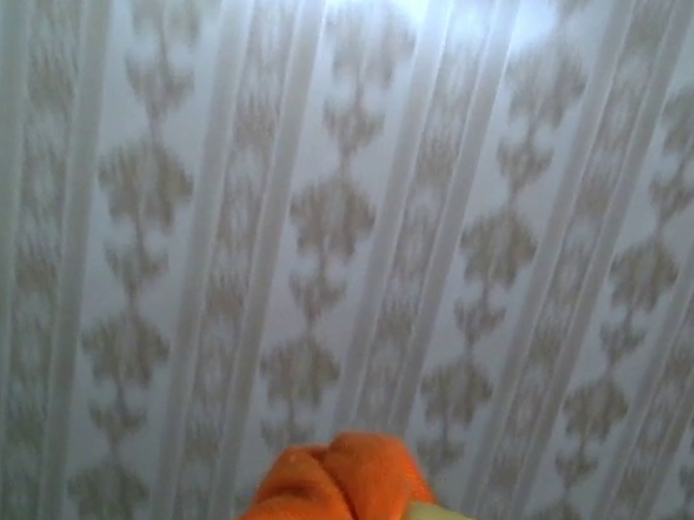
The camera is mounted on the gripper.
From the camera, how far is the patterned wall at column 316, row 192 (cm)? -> 50.4cm
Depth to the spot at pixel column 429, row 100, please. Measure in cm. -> 49.8cm
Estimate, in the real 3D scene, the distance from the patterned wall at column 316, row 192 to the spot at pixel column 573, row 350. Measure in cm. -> 27.3cm
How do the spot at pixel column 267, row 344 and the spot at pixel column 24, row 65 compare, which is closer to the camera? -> the spot at pixel column 24, row 65
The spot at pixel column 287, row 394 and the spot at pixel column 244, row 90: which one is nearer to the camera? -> the spot at pixel column 244, row 90
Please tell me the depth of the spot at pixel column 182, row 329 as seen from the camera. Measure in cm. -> 51.8cm
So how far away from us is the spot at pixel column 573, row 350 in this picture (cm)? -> 57.8cm
